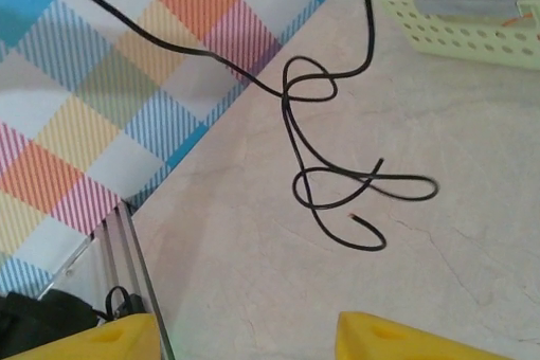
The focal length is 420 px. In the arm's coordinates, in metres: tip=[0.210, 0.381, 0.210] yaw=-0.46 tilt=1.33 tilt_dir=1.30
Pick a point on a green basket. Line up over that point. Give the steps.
Green basket: at (456, 33)
Where the gripper would land: below the image
Gap right in the image ≈ 0.100 m
Gap up in the image ≈ 0.269 m
Image right, in the arm's axes = (cos(yaw), sin(yaw)) = (cos(-0.46), sin(-0.46)) = (0.896, -0.444)
Image up, in the arm's axes = (-sin(yaw), cos(yaw)) = (0.444, 0.896)
Move = gap right × image right + gap up × image up = 0.100 × (0.896, -0.444) + 0.269 × (0.444, 0.896) = (0.209, 0.197) m
New position = tip + move = (0.210, 0.381) + (0.209, 0.197) = (0.419, 0.578) m
Distance to move = √(0.209² + 0.197²) = 0.287 m
Already lined up (within 0.02 m)? 0.287 ≥ 0.02, so no
